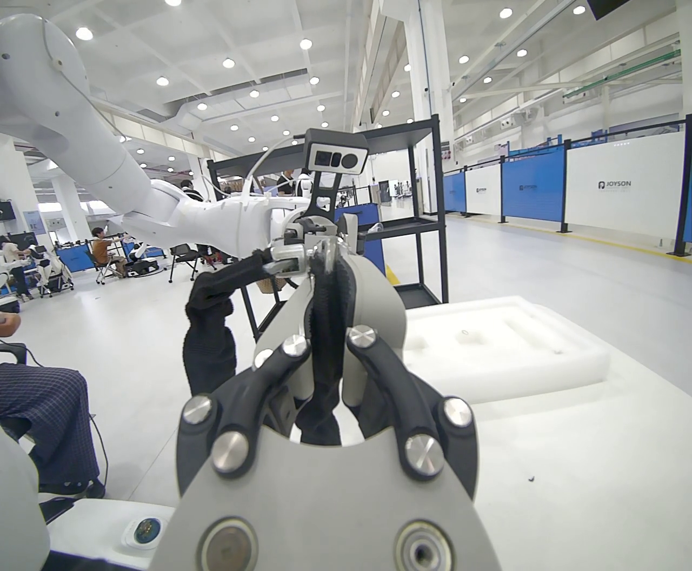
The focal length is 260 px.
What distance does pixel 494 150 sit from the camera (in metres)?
5.373

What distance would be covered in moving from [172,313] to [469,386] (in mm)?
2823

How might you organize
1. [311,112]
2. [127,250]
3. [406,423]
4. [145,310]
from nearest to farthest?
1. [406,423]
2. [145,310]
3. [127,250]
4. [311,112]

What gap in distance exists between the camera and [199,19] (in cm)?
334.8

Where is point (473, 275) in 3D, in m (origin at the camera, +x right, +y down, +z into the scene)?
(1.328, 0.008, 2.383)

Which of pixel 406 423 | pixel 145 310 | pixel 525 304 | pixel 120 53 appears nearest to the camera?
pixel 406 423

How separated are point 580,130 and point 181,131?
7825 mm

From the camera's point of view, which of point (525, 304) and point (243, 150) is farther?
point (243, 150)

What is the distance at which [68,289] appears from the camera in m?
4.195

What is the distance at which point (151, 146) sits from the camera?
5484 mm

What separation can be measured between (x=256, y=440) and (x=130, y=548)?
0.659 m

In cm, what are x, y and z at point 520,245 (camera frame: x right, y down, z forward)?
(234.0, -36.3, 308.7)

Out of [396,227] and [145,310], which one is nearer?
[396,227]

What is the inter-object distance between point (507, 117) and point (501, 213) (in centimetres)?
252.0

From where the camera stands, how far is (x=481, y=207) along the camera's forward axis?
473.6 cm

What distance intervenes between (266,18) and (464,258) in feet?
14.242

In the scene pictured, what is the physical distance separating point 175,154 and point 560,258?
7117mm

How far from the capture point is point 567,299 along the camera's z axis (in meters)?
1.709

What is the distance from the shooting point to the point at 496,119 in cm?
516.3

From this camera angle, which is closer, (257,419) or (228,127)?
(257,419)

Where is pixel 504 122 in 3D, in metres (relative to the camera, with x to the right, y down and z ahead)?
(3.669, -3.216, 5.200)

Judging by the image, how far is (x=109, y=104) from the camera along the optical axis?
447.7 centimetres

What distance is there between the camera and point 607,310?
1497 mm
